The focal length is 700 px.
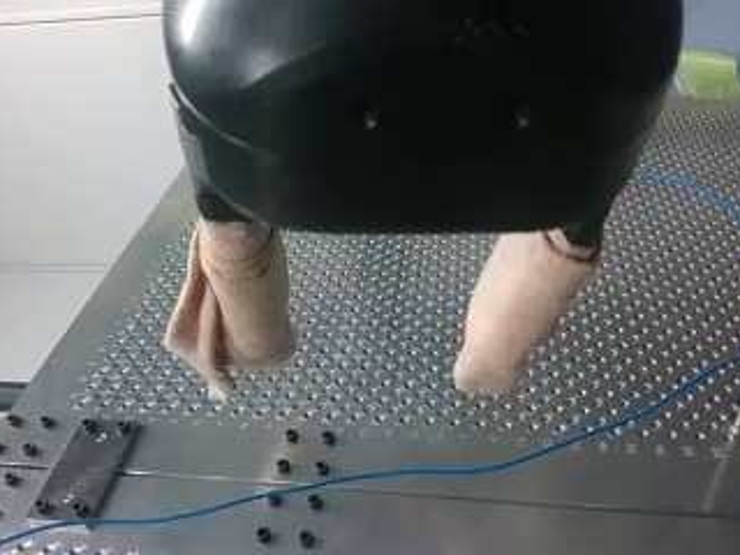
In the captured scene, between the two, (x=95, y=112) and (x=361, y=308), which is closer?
(x=361, y=308)

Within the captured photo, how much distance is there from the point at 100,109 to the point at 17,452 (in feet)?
4.25

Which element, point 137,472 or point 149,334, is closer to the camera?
point 137,472

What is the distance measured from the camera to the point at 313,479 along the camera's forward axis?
0.52m

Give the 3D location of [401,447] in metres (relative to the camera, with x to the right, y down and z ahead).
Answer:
(0.024, 0.132, 0.542)

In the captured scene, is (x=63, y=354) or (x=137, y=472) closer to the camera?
(x=137, y=472)

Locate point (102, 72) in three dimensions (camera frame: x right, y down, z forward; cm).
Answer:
(-61.5, -47.1, 161.7)

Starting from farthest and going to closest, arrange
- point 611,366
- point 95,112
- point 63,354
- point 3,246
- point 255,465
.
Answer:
point 3,246, point 95,112, point 63,354, point 611,366, point 255,465

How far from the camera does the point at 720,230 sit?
753mm

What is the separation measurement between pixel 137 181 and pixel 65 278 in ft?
1.44

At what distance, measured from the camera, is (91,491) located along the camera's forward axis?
521 mm

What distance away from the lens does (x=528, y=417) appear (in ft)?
1.84

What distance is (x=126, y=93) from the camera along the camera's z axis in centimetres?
164.4

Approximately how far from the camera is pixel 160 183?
1.78m

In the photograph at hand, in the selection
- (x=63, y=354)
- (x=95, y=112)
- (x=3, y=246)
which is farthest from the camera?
(x=3, y=246)

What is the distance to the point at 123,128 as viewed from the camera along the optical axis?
1702 mm

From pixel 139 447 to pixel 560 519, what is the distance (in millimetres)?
326

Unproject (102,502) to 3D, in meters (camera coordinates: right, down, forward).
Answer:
(-0.200, 0.169, 0.515)

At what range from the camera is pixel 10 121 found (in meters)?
1.75

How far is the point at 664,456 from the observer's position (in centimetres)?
52.1

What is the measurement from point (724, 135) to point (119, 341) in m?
0.78

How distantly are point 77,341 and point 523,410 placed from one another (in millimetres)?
425

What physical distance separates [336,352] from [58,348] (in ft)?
0.89
